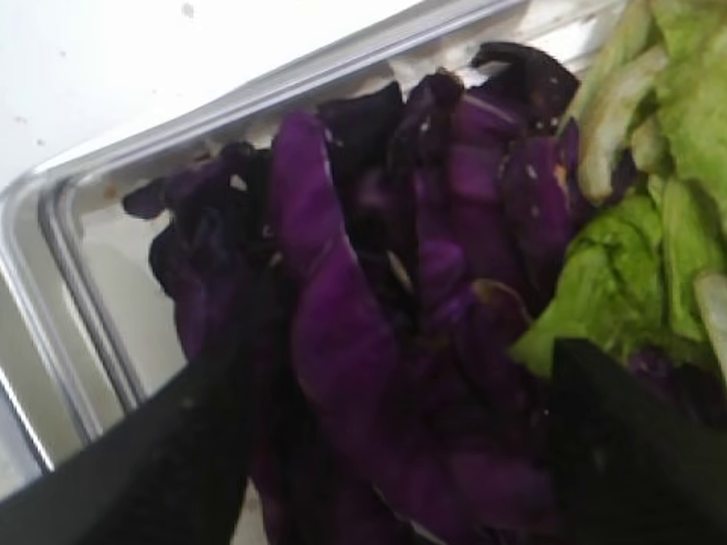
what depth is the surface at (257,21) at The camera is 17.1 cm from the surface at (257,21).
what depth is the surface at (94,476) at The camera is 8.1 cm from the surface at (94,476).
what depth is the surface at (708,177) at The camera is 14.7 cm from the surface at (708,177).
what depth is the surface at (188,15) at The camera is 17.1 cm from the surface at (188,15).
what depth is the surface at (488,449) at The camera is 16.4 cm from the surface at (488,449).
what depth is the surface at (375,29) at The camera is 16.6 cm from the surface at (375,29).
